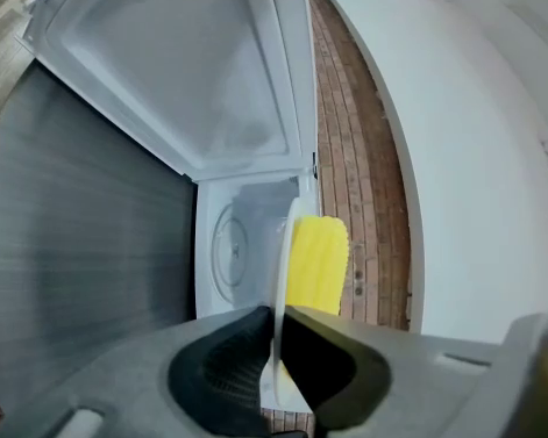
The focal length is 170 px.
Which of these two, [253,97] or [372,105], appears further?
[372,105]

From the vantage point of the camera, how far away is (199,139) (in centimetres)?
22.7

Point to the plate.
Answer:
(280, 278)

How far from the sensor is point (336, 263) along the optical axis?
13.0 cm

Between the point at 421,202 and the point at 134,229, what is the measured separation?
2.748ft

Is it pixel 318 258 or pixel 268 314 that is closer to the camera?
pixel 268 314

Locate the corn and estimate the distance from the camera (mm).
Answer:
(317,264), 128 mm

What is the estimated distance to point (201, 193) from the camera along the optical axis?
1.110 ft

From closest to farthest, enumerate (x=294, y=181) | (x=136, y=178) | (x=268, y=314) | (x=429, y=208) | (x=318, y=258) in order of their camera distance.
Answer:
(x=268, y=314)
(x=318, y=258)
(x=136, y=178)
(x=294, y=181)
(x=429, y=208)

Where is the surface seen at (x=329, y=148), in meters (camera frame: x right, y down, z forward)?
(0.268, -0.345, 0.796)

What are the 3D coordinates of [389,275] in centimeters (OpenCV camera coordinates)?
(49.2, 24.1, 64.8)

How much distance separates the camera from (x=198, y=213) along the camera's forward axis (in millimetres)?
333

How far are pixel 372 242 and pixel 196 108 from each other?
759mm

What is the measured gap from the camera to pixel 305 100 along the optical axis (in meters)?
0.16

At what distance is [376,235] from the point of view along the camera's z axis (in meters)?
0.69

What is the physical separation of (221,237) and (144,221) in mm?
160

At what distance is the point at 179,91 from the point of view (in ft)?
0.49

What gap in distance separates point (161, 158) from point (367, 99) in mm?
1046

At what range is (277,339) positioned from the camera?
96 millimetres
